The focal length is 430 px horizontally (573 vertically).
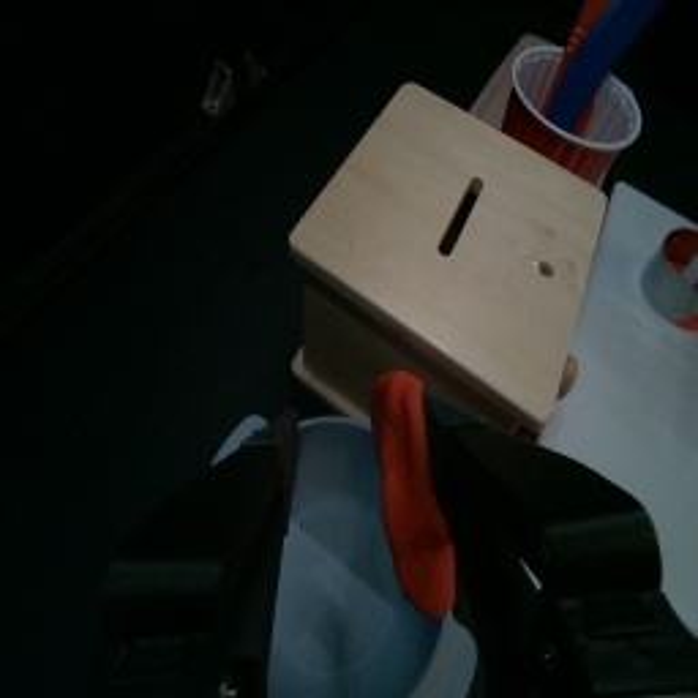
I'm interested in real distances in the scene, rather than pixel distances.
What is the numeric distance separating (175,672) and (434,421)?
8.2 centimetres

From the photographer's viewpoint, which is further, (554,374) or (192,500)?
(554,374)

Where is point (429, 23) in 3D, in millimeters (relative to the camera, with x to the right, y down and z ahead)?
(104, -316, 546)

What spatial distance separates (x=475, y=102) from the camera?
1.584 feet

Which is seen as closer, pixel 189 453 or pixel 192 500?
pixel 192 500

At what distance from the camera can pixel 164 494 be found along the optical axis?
280 millimetres

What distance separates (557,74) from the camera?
336mm

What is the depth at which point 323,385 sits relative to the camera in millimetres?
304

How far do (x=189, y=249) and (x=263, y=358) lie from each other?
0.353 ft

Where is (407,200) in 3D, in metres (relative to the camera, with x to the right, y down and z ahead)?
(0.034, -0.065, 0.249)

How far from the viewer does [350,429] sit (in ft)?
0.83

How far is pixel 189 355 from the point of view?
323mm

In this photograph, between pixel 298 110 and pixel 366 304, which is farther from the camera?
pixel 298 110

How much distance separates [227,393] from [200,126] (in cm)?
23.2

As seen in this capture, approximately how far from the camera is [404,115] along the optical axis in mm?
281

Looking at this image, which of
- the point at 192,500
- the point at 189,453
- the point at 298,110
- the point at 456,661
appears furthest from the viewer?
the point at 298,110

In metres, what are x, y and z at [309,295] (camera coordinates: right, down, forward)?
(-0.023, -0.024, 0.251)

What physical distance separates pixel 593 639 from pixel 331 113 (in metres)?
0.45

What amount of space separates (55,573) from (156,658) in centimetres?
24.7

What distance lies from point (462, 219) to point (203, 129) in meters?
0.29

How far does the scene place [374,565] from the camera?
10.30 inches

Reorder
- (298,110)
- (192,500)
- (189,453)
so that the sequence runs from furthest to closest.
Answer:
(298,110) > (189,453) > (192,500)

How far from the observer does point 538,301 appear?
8.89 inches
